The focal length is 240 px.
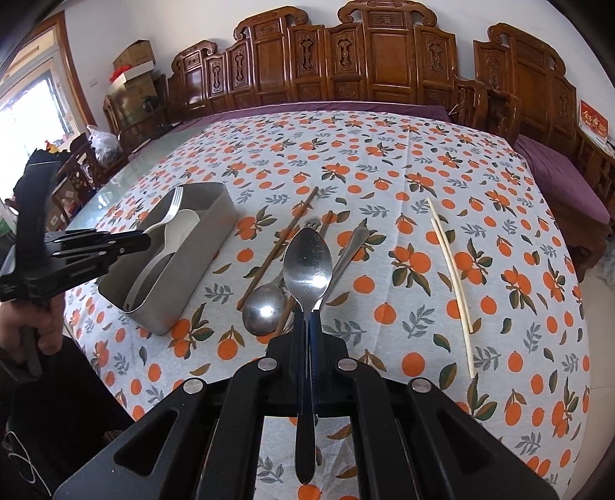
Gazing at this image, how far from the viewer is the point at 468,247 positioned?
0.765ft

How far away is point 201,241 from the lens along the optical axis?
25.7 cm

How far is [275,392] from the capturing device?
7.0cm

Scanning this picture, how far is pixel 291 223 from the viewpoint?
0.974ft

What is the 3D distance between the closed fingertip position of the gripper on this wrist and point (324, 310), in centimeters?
9.1

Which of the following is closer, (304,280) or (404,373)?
(304,280)

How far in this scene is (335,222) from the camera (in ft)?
0.952

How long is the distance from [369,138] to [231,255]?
14.73 inches

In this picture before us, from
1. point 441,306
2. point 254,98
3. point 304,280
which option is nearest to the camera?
point 304,280

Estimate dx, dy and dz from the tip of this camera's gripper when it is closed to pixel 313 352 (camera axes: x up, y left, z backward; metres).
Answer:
(0.000, -0.002, 0.040)

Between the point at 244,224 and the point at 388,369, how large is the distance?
0.829ft

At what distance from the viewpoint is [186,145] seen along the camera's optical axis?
65.1 centimetres

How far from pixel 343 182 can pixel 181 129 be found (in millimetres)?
1631

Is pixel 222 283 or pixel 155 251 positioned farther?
pixel 155 251

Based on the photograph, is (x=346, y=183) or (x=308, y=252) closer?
(x=308, y=252)

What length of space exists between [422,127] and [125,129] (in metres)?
1.992

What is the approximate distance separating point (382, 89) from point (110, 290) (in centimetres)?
134.5

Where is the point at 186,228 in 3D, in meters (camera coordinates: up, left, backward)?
(0.043, 0.168, -0.301)

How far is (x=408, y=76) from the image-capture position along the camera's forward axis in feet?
2.787

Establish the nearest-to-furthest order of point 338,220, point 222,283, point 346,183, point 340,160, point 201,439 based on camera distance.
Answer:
1. point 201,439
2. point 222,283
3. point 338,220
4. point 346,183
5. point 340,160

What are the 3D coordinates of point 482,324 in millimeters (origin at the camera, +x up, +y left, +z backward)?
(-62, -169, -175)

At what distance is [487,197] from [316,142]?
34.9 cm

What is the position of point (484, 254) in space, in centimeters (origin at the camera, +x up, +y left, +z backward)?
(0.6, -21.1, -22.3)

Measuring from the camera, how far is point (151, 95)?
4.362 ft

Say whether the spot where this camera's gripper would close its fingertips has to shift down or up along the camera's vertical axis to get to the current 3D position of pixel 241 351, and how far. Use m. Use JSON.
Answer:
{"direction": "down", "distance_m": 0.049}

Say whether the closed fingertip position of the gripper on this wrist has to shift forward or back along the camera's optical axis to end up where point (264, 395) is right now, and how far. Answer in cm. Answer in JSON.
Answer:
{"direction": "back", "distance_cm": 6.0}

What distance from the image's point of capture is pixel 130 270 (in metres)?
0.267
